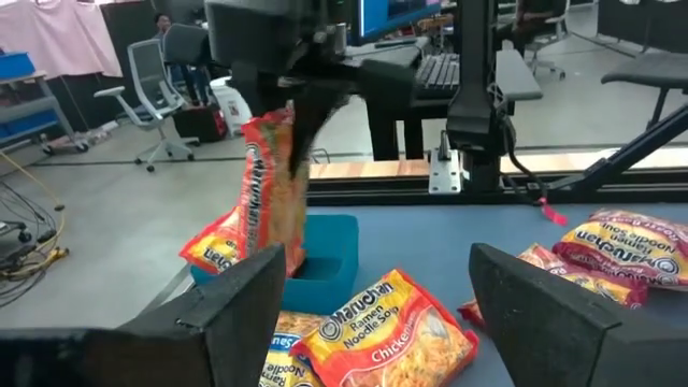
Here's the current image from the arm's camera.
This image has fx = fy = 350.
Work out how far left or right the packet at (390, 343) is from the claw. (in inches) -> 1.1in to the right
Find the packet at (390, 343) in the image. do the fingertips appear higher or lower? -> higher
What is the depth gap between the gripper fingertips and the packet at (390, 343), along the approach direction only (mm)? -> ~150mm
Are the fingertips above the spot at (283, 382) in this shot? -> yes
